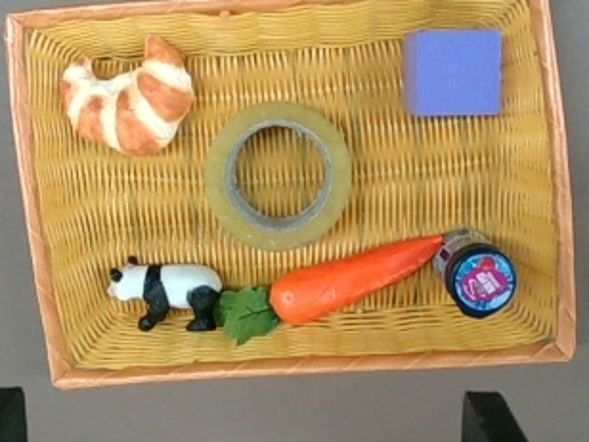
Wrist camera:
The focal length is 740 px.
What is the distance between the camera and the spot at pixel (475, 100)?
52.7 cm.
What's the camera depth reading for the spot at pixel (56, 240)?
57.6 cm.
Depth-wise, the spot at pixel (157, 81) or the spot at pixel (182, 414): which comes first?
The spot at pixel (157, 81).
Estimate the camera's range to the spot at pixel (8, 113).
60.0 cm.
The spot at pixel (218, 41): more than 30 cm from the lens or not?
Yes.
Tell me how far into the scene the spot at pixel (226, 182) sits, measured from the camera.
56.3 cm.
